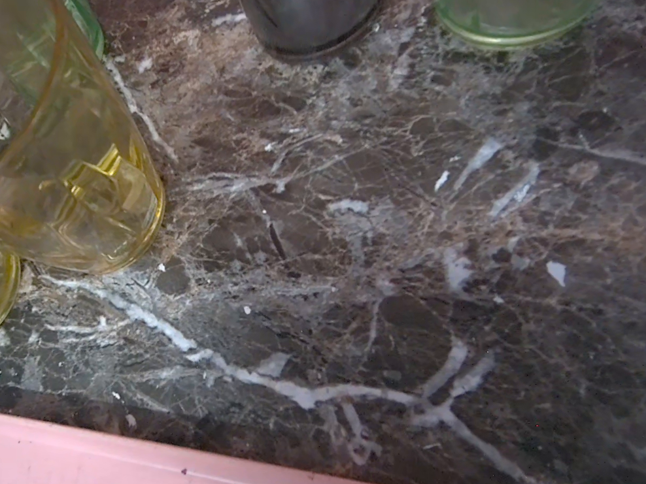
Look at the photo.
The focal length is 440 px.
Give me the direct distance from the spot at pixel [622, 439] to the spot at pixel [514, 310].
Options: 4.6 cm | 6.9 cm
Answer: 4.6 cm
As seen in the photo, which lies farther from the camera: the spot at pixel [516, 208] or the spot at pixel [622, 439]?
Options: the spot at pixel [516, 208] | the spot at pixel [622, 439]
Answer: the spot at pixel [516, 208]
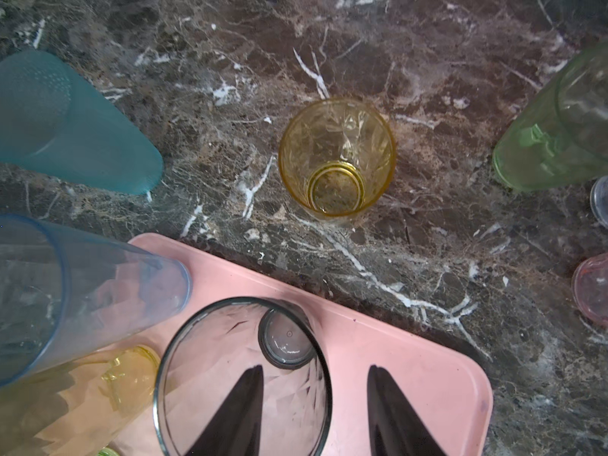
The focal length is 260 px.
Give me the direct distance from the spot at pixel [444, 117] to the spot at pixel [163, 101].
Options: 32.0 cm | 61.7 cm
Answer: 32.0 cm
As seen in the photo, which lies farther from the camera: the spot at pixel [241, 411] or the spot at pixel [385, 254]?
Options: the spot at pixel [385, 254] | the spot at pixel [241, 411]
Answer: the spot at pixel [385, 254]
